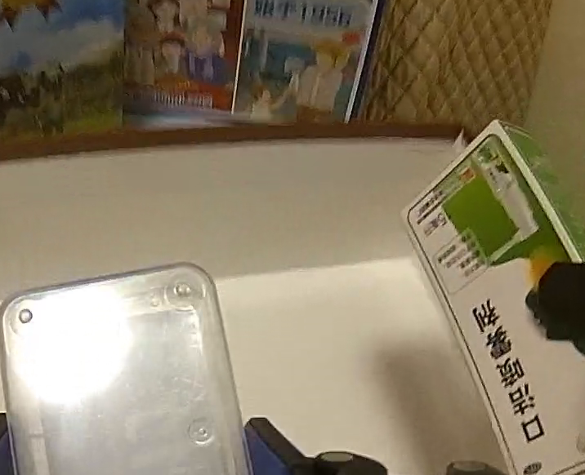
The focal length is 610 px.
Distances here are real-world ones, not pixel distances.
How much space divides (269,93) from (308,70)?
39 mm

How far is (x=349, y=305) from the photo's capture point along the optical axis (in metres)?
0.395

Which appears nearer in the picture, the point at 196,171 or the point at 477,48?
the point at 196,171

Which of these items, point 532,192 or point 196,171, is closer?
point 532,192

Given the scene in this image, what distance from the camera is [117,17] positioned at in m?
0.382

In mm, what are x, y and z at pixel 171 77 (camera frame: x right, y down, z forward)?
(-95, -132, 484)

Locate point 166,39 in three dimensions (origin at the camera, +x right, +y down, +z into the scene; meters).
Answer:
(-0.094, -0.158, 0.459)

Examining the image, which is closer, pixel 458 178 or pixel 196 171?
pixel 458 178

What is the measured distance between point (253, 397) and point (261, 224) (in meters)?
0.102

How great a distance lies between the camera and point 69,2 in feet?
1.141

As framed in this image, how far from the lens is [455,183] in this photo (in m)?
0.216

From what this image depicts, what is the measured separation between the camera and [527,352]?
0.184 meters

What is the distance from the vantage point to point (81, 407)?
0.408 ft

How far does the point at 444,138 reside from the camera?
14.15 inches

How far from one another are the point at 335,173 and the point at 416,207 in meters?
0.127

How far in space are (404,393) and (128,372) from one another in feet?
0.841

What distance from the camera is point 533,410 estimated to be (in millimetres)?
178

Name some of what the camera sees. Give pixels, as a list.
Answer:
- clear plastic case (121, 415)
